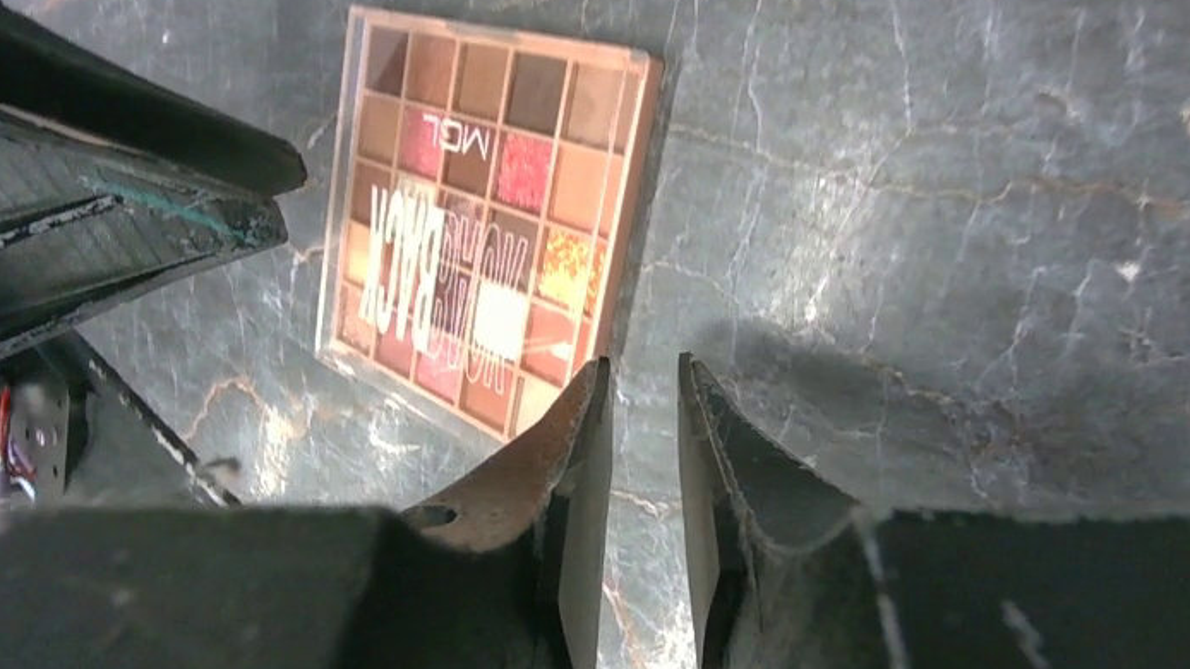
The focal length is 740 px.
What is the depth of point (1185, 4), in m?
0.110
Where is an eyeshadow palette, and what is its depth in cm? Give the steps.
Position in the image: (496, 117)
Endpoints: (449, 407), (508, 31)
Span in the image = sqrt((508 - 449)^2 + (407 - 31)^2) = 381 px
Physical span ≈ 10.3 cm
Depth = focal length * physical span / span in the image = 740 * 10.3 / 381 = 20.0 cm
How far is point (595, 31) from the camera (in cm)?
17.3
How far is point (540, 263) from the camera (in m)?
0.182
